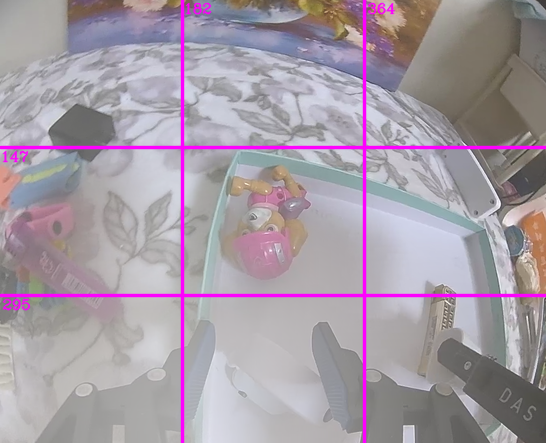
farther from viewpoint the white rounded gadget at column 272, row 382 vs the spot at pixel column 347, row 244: the spot at pixel column 347, row 244
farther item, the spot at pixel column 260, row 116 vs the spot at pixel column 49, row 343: the spot at pixel column 260, row 116
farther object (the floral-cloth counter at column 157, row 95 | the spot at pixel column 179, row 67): the spot at pixel column 179, row 67
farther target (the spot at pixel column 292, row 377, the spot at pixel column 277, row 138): the spot at pixel column 277, row 138
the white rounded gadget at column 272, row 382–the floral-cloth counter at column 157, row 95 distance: 11 inches
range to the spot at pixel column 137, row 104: 8 inches
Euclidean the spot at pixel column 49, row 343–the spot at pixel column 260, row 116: 10 inches
